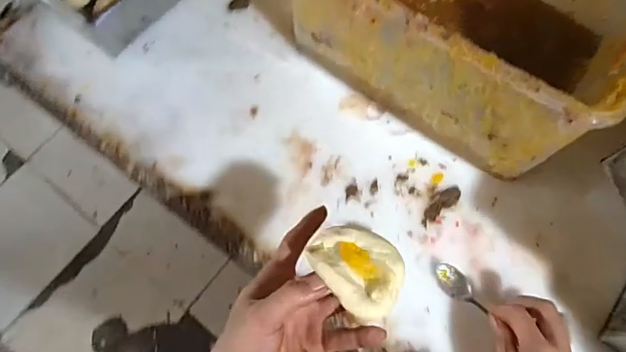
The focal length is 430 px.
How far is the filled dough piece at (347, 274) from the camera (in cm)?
30.7
